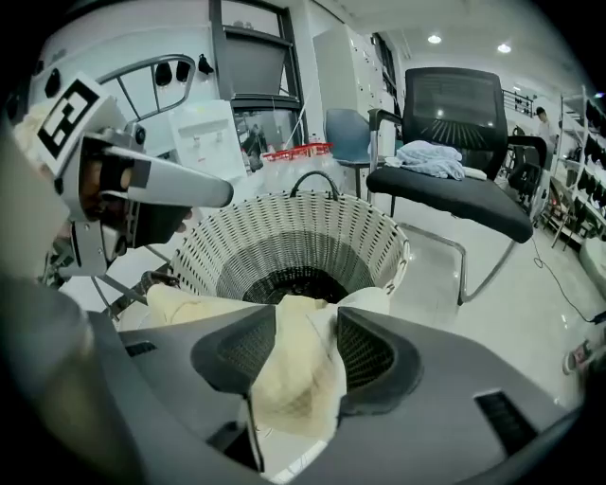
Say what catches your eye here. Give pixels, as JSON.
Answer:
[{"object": "cream cloth", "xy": [294, 379]}]

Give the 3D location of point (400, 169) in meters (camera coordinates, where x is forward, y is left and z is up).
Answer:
(0.409, -0.327, 0.232)

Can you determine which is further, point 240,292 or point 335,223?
point 240,292

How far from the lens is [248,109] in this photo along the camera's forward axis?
3.536ft

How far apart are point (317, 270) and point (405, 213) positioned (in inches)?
37.70

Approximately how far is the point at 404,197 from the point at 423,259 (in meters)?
0.498

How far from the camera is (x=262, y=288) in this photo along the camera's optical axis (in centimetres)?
49.5

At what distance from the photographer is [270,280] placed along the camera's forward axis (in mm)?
512

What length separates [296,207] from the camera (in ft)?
1.384

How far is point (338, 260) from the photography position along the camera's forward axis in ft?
1.411

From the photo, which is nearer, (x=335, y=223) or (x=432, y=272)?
(x=335, y=223)

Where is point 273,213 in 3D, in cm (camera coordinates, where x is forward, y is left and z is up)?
(43.0, 9.4, 7.2)

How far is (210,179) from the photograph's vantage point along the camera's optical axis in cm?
8.8

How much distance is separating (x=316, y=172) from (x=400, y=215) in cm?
95.7

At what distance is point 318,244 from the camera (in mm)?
457

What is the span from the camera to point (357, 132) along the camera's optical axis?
950mm

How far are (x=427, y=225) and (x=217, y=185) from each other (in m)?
1.198
